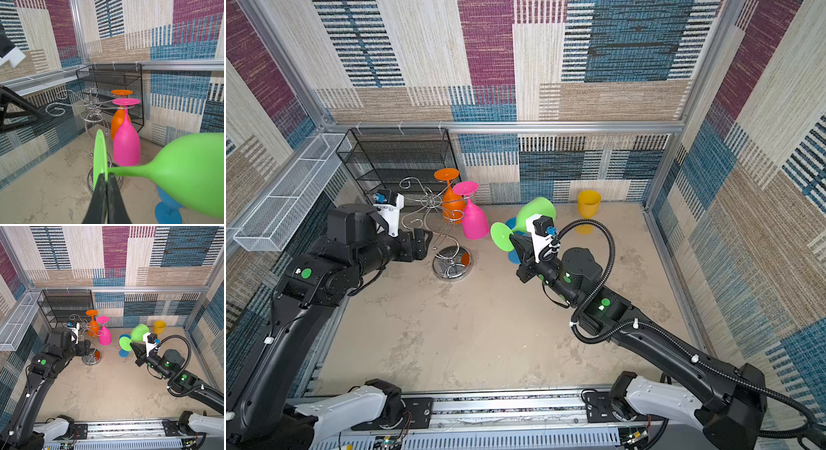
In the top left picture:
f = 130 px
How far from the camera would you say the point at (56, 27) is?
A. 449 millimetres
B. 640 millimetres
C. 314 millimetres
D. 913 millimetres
B. 640 millimetres
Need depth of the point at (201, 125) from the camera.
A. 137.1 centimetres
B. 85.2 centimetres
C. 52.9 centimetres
C. 52.9 centimetres
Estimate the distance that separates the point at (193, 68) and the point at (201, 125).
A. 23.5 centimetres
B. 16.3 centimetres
A. 23.5 centimetres
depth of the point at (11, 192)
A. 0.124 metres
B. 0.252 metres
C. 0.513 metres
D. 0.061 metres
C. 0.513 metres
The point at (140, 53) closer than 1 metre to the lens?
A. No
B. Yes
B. Yes
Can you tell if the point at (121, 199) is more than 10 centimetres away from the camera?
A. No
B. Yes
A. No
